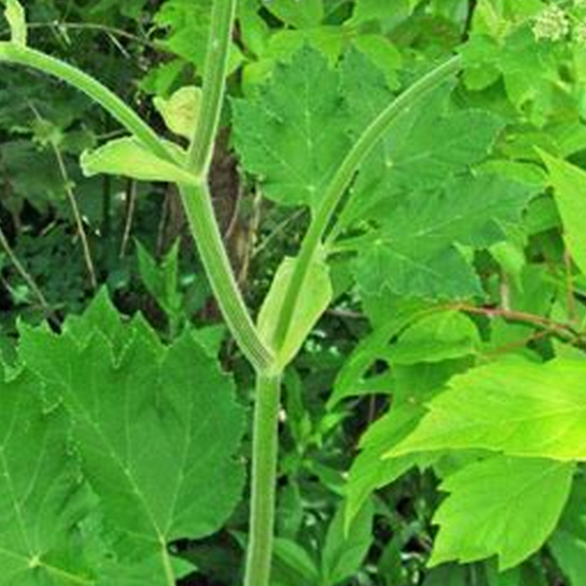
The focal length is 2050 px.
What distance is there between the large lobed green leaf at (31, 559) and the hairy stem at (345, 182) in cm?
~16.3 cm
